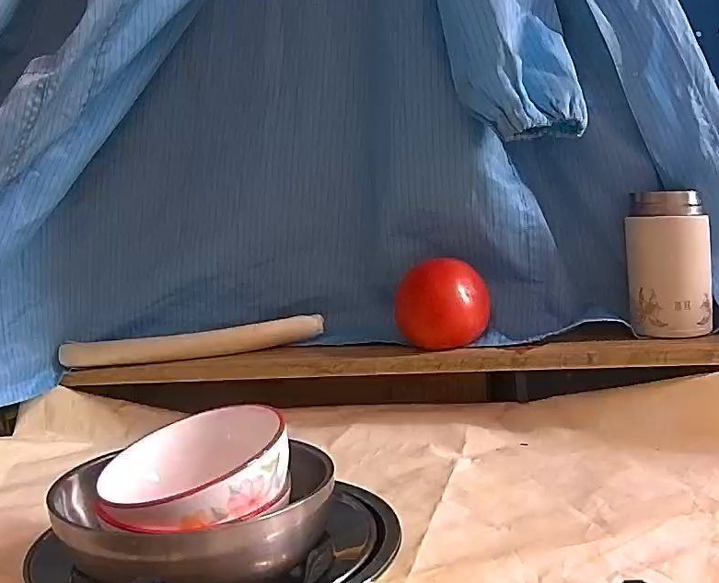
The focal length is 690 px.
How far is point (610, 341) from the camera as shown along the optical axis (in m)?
0.47

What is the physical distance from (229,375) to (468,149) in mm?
254

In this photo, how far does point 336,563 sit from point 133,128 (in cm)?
45.5

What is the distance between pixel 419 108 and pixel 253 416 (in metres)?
0.31

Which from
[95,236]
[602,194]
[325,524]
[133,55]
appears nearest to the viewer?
[325,524]

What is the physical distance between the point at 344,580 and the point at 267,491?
1.88 inches

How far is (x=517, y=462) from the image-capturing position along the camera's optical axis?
1.408ft

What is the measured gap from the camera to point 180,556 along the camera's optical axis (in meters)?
0.23

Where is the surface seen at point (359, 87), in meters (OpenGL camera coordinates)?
(-0.001, 0.173, -0.560)

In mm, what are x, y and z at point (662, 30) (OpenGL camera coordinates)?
(232, 217, -477)

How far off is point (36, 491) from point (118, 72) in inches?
12.29

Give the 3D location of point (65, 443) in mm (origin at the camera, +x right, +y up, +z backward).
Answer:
(-257, -123, -545)

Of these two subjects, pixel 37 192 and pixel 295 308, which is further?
pixel 295 308

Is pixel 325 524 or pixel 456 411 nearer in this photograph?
pixel 325 524

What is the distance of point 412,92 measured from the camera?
0.52 meters

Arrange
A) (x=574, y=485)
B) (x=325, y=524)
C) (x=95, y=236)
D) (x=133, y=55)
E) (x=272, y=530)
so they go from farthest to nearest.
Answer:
1. (x=95, y=236)
2. (x=133, y=55)
3. (x=574, y=485)
4. (x=325, y=524)
5. (x=272, y=530)

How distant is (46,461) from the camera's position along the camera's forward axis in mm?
505

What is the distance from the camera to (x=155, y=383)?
1.888 ft

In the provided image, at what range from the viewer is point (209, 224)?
590mm

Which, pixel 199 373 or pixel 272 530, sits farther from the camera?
pixel 199 373

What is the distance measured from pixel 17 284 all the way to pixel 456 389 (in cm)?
38.3

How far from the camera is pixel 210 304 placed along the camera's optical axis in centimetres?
60.0

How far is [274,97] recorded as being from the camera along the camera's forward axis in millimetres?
583
